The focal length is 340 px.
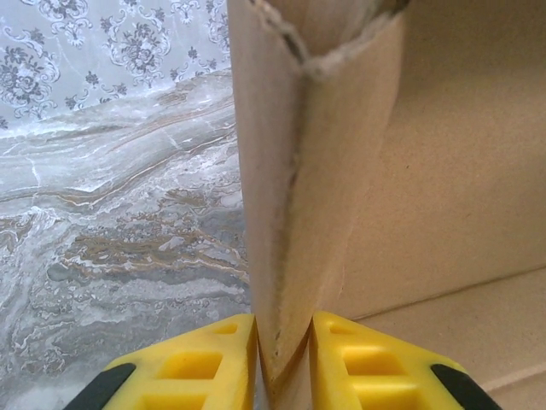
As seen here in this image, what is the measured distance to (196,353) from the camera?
0.070 m

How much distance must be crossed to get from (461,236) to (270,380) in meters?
0.111

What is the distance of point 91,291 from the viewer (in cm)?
18.9

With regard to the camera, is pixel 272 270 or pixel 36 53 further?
pixel 36 53

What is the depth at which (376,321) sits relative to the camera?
173mm

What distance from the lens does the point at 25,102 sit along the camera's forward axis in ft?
1.036

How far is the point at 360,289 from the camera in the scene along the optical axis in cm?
15.5

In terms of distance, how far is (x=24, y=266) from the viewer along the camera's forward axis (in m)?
0.198

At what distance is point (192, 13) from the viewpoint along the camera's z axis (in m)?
0.368

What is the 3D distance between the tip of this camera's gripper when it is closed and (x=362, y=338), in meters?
0.027

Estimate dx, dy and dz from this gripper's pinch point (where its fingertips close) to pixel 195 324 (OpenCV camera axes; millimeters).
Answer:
(-45, 28, 85)

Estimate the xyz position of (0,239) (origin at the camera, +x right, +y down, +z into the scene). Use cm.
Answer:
(-17.7, 2.2, 21.2)

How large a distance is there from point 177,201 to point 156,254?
4.8 centimetres

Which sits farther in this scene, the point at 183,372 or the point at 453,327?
the point at 453,327

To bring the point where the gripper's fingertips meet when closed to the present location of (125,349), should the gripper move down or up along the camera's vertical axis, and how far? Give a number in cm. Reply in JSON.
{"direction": "down", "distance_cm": 3.7}

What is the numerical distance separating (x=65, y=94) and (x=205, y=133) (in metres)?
0.157

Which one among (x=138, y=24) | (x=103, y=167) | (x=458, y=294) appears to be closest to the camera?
(x=458, y=294)

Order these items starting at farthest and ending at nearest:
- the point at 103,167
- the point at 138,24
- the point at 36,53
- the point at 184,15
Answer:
the point at 184,15, the point at 138,24, the point at 36,53, the point at 103,167

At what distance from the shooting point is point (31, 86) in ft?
1.022

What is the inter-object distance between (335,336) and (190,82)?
0.359m

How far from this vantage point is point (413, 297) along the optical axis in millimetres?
174

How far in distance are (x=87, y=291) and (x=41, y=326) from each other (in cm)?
2.6

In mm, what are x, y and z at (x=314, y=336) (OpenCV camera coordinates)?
(8, 30, 76)

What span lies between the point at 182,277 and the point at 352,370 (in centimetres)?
14.6

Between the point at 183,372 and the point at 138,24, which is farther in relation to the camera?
the point at 138,24

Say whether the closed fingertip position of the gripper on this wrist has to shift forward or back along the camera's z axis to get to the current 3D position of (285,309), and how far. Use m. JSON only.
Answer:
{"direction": "back", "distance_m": 0.026}

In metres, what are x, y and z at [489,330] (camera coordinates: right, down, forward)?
(0.112, 0.066, 0.174)
